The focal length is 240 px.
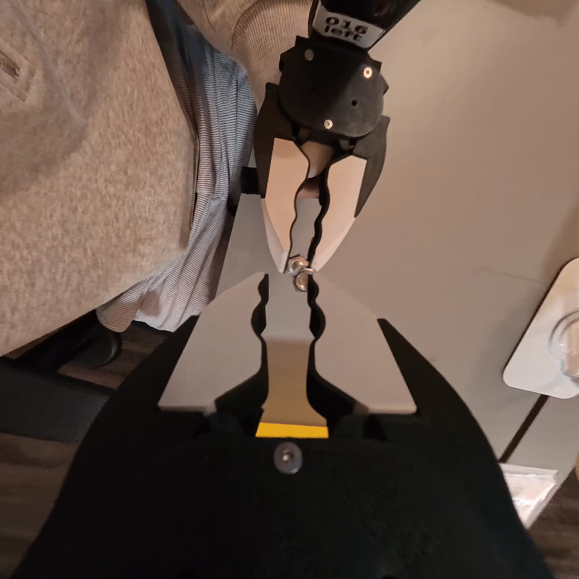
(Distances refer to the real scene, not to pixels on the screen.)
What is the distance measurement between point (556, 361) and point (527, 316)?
109mm

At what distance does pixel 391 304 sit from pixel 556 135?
0.296m

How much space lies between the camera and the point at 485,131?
0.997ft

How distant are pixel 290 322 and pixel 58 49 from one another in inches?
12.90

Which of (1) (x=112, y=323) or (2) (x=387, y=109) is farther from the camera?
(1) (x=112, y=323)

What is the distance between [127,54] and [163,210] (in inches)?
5.82

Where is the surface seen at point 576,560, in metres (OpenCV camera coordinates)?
(2.213, 2.087, 1.873)

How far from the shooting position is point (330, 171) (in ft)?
0.572

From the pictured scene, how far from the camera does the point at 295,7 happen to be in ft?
0.624

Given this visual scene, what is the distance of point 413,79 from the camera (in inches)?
11.08

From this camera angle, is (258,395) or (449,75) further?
(449,75)

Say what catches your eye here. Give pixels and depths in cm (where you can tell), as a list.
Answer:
- bolt (302,281)
- white tray (539,344): 39.6 cm

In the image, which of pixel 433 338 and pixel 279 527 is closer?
pixel 279 527

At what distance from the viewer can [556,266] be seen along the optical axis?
36.4 cm

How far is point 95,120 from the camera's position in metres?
0.221

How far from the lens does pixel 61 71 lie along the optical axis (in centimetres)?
18.2

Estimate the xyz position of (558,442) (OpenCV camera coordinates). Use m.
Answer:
(0.517, 0.294, 0.467)

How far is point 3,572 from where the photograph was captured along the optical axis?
1.322 metres
